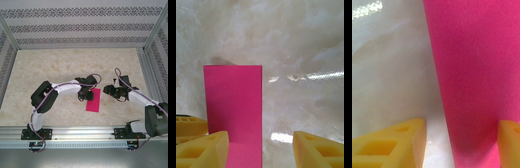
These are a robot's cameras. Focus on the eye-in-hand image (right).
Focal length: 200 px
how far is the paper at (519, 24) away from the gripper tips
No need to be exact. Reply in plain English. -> Measured at the fingertips, my distance to the paper at (519, 24) is 54 millimetres.
